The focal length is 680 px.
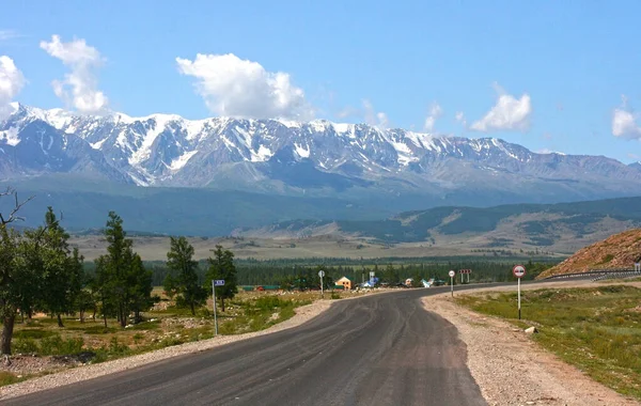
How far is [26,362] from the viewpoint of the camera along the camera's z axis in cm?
3209

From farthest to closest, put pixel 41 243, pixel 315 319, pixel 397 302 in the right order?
pixel 397 302 → pixel 315 319 → pixel 41 243

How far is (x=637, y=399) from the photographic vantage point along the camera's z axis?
1822cm

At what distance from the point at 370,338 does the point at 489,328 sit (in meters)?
8.87

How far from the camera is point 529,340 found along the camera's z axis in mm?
32375

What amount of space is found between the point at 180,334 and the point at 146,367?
1305 inches

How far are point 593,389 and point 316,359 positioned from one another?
985 cm

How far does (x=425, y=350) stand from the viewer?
27328 mm

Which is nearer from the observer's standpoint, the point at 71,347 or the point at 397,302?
the point at 71,347

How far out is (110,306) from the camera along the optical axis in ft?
258

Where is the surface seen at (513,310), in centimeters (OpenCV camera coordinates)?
(1523, 848, 5347)

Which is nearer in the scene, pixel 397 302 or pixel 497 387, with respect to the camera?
pixel 497 387

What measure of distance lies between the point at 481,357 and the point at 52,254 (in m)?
23.4

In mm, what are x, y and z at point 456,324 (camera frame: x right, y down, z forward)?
(7999, 7121, 39750)

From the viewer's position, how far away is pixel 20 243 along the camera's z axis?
35688 mm

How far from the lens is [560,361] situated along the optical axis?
2527 cm

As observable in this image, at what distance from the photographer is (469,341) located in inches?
1213

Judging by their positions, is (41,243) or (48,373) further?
(41,243)

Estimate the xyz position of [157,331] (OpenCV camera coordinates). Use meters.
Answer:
(-16.25, 12.84, 67.50)

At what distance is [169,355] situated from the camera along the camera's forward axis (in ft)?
94.3

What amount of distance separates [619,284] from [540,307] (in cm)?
2149

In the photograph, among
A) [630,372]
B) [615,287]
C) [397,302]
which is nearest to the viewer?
[630,372]

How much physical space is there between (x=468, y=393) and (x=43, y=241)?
87.3 ft
